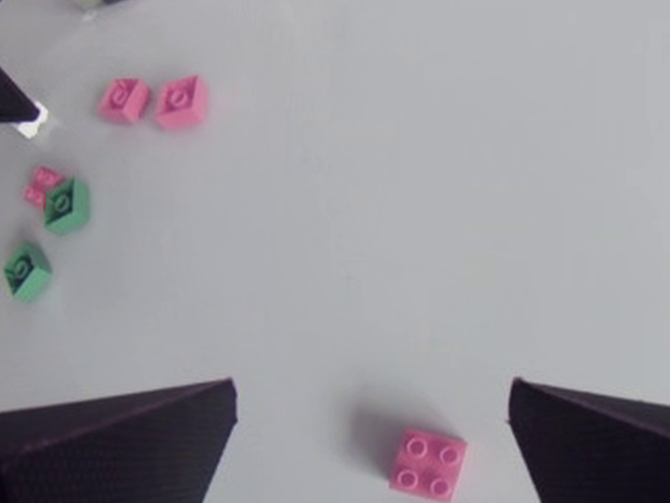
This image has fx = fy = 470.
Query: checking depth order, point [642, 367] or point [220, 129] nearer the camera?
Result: point [642, 367]
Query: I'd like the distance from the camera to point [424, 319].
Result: 0.245 m
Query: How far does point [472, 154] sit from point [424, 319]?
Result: 0.105 m
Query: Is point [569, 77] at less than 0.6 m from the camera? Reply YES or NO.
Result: YES
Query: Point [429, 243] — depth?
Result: 0.258 m
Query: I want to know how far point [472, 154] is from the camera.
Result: 0.271 m
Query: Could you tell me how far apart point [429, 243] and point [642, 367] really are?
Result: 0.139 m
